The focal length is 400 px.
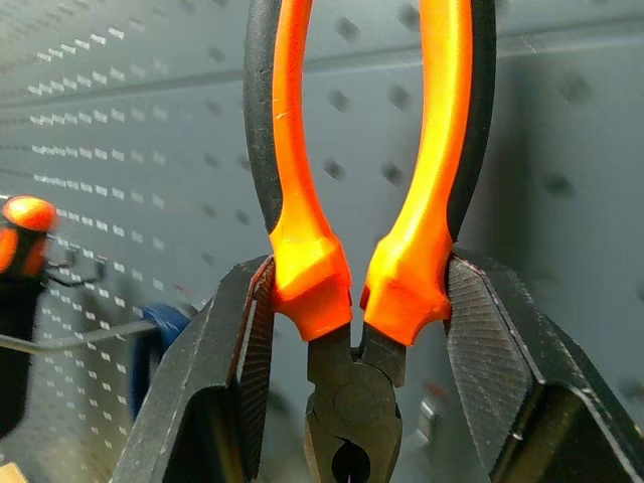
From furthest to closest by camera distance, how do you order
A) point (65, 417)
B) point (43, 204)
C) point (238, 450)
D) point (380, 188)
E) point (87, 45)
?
1. point (65, 417)
2. point (87, 45)
3. point (43, 204)
4. point (380, 188)
5. point (238, 450)

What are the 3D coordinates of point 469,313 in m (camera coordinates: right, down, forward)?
(0.031, 0.015, 0.079)

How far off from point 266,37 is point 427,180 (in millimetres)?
43

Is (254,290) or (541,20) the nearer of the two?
(254,290)

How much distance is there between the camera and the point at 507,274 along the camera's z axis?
7.7cm

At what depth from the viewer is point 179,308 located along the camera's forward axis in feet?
0.76

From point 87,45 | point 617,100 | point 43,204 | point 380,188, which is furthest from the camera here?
point 87,45

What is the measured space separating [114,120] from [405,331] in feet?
0.79

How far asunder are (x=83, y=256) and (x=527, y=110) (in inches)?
12.11

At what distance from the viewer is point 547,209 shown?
4.75 inches

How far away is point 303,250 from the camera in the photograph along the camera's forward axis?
8.3 cm

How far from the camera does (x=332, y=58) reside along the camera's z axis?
5.85 inches

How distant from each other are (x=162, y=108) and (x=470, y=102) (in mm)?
187

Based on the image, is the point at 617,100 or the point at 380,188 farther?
the point at 380,188

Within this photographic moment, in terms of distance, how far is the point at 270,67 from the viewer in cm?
7.7

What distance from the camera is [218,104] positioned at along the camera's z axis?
190 millimetres

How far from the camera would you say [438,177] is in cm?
8.0

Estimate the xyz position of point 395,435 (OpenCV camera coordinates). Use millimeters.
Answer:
(18, 46, 91)

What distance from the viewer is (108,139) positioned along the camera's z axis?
0.26 m

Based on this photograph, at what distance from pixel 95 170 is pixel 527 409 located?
291 millimetres

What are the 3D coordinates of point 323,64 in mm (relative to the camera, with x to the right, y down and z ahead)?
(3, -67, 151)

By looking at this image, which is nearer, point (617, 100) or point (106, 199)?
point (617, 100)

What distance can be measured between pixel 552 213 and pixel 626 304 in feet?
0.11
